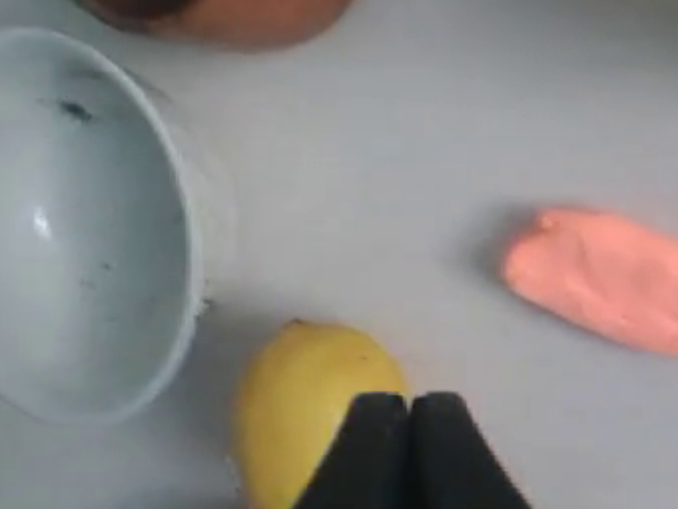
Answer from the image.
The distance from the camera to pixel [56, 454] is 42.7 centimetres.
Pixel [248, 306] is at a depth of 35.9 centimetres.
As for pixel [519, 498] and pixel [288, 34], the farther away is pixel [288, 34].
